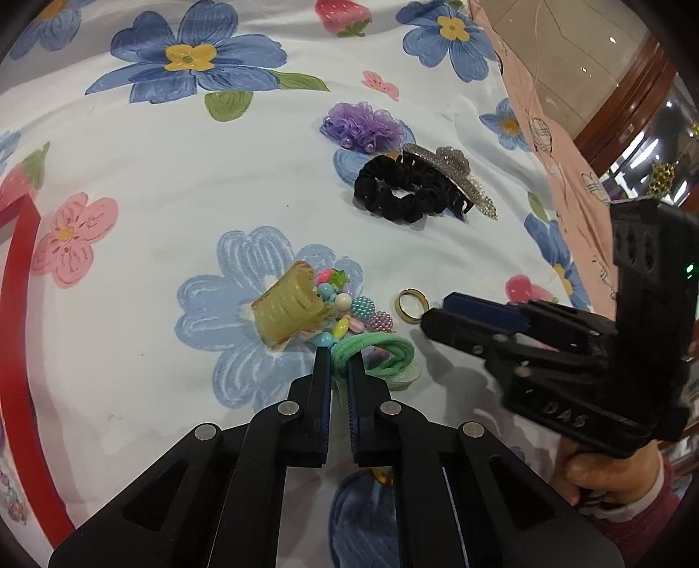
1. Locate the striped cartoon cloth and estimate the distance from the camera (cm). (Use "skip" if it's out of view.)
skip
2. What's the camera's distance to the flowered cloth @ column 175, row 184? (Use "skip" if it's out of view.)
15.5 centimeters
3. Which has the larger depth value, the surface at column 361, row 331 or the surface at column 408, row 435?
the surface at column 361, row 331
